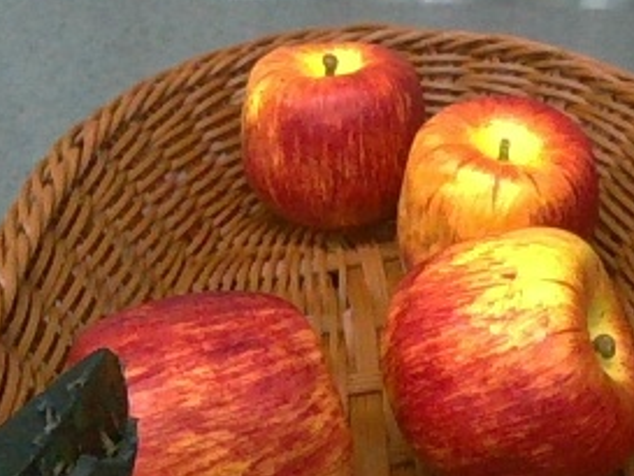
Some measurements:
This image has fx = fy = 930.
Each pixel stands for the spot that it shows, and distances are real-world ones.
How far off is the point at x=203, y=42 from the point at x=470, y=337? Reply in plain English.
A straight line from the point at x=470, y=337 to the point at x=203, y=42 would be 37.7cm long.
So how far away from us is the point at x=203, y=42 in this picture? Reply in plain English.
Along the camera's viewing axis, the point at x=203, y=42 is 55.6cm out.
Taking depth into account, what's the distance between the point at x=430, y=251 and the point at x=298, y=402? Reply in plain English.
The point at x=298, y=402 lies at a distance from the point at x=430, y=251 of about 9.6cm.
which one is more distant the point at x=298, y=402 or the point at x=12, y=458
Reply in plain English.
Between the point at x=12, y=458 and the point at x=298, y=402, the one that lies farther from the camera is the point at x=298, y=402.
